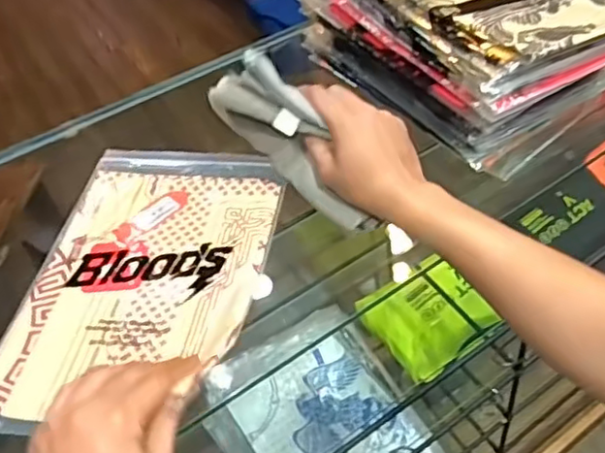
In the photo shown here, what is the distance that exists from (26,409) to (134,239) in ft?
0.54

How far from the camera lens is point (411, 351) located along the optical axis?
1136 millimetres

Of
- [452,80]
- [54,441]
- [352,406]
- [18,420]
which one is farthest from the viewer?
[352,406]

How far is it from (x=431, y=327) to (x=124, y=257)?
2.253 ft

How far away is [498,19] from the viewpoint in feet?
1.87

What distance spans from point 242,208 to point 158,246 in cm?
8.2

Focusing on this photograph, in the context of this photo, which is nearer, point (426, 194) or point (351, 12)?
point (426, 194)

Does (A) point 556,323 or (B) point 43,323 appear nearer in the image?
(A) point 556,323

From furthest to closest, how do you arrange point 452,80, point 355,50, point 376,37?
point 355,50 > point 376,37 > point 452,80

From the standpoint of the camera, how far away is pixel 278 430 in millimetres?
1048

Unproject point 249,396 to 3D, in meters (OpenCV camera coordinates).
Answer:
(-0.080, 0.275, 1.057)

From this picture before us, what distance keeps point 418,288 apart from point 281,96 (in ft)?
2.30

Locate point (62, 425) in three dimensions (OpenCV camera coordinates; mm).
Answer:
(-146, 123, 422)

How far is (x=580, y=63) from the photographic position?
0.57 metres

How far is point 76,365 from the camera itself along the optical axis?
0.53 meters

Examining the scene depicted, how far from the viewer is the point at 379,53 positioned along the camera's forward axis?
2.083 feet

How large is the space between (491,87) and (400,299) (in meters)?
0.68

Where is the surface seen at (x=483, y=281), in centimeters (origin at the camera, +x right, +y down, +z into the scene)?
(14.7, 4.4, 49.6)

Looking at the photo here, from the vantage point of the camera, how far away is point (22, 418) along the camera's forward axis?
508 mm

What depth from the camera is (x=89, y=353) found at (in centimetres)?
53.3

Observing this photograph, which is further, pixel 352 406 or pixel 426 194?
pixel 352 406

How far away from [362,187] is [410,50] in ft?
0.52

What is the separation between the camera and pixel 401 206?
533mm
